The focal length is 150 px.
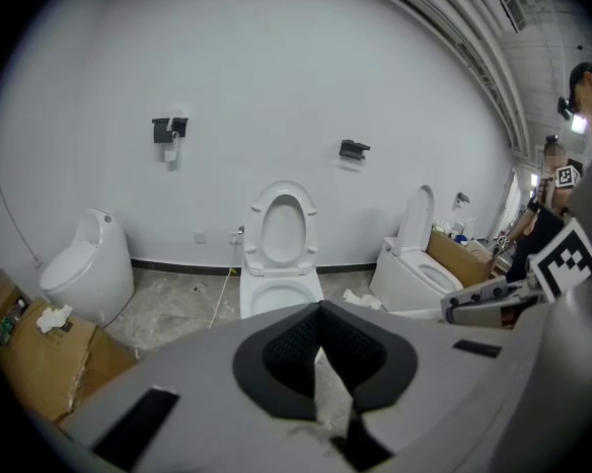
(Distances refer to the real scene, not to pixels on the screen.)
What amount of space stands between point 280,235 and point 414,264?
0.914 m

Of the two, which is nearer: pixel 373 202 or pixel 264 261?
pixel 264 261

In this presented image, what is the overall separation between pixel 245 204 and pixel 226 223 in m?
0.194

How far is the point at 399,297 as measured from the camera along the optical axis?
2.961ft

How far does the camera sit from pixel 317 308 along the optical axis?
0.321 ft

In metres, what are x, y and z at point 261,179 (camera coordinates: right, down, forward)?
(-0.220, -0.348, 0.900)

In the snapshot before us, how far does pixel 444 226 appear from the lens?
1001mm

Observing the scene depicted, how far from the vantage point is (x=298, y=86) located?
2.132 feet

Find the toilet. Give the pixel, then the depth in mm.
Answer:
(279, 278), 745 mm

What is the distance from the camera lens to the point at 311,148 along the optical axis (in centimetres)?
85.0

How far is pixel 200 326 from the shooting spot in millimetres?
795

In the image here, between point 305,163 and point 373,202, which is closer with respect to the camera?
point 305,163

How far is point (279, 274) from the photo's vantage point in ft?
2.427

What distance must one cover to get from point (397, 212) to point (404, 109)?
865 millimetres

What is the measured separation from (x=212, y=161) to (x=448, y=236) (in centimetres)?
182.8

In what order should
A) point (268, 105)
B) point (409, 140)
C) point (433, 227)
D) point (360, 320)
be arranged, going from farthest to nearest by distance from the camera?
point (433, 227)
point (409, 140)
point (268, 105)
point (360, 320)

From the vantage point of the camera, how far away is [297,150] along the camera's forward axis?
33.28 inches

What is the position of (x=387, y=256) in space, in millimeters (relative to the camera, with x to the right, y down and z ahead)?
(681, 159, 1018)
